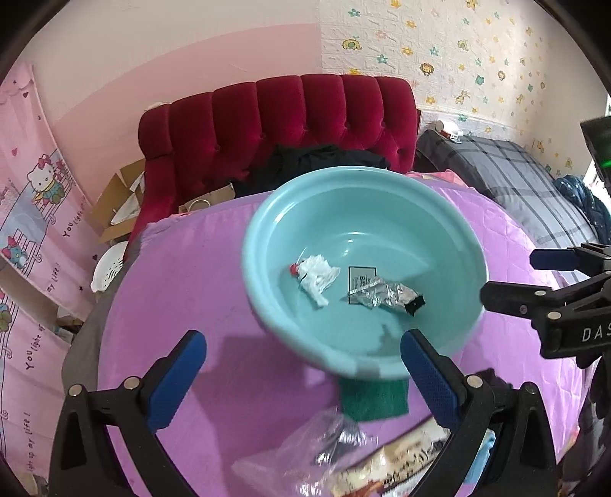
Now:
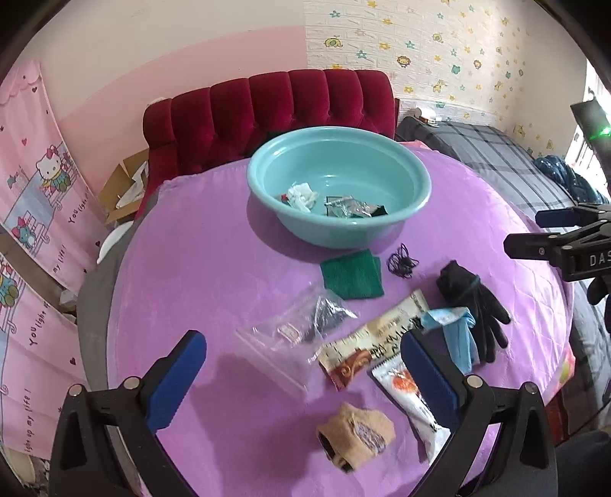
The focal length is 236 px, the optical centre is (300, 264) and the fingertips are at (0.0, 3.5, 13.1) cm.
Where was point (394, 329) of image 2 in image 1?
[413, 453]
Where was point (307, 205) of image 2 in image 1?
[324, 290]
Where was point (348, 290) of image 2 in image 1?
[368, 412]
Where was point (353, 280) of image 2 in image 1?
[376, 398]
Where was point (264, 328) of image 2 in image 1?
[268, 458]
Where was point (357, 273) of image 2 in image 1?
[381, 391]
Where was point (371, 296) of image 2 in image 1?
[393, 415]
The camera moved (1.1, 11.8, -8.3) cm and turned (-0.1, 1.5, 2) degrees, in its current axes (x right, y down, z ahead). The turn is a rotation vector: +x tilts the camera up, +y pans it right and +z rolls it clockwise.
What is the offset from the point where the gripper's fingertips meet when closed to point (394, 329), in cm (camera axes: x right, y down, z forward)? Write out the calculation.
Match in image 1: (413, 453)
Lens distortion: too large to triangulate
Depth ≈ 25.4 cm
Right of the camera ≈ 11.0 cm
Down from the camera ≈ 7.6 cm
Offset = (right, down, depth) - fingertips = (11.0, 7.6, 25.4) - (0.0, 3.5, 13.1) = (11.0, 4.1, 12.3) cm
Between the fingers? no
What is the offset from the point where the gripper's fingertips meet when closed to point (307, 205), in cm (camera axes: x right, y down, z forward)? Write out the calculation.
Match in image 1: (324, 290)
Lens distortion: small
Without the rotation = (324, 290) rotated by (0.1, -1.5, -2) degrees = (319, 289)
Disparity in y = 289 - 205 = 84 px
Pixels from centre = 289 - 264 = 25 px
Depth = (focal length × move down - pixels from centre × move ahead) / disparity = (236 × 11.8 - 25 × (-8.3)) / 84 = (2784.8 - (-207.5)) / 84 = 2992.3 / 84 = 35.6 cm
Right of the camera ≈ 1.0 cm
Down from the camera ≈ -9.1 cm
Offset = (right, down, depth) - fingertips = (1.0, -9.1, 35.6) - (0.0, 3.5, 13.1) = (1.0, -12.6, 22.5) cm
Between the fingers? no
